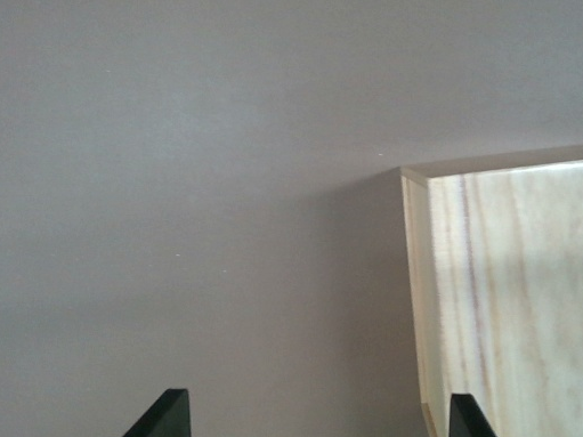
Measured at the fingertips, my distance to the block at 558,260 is 292 millimetres.
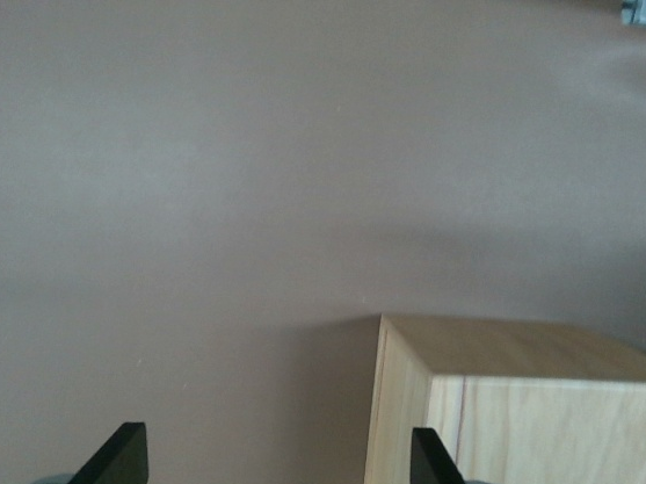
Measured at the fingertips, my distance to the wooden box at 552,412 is 318 millimetres.
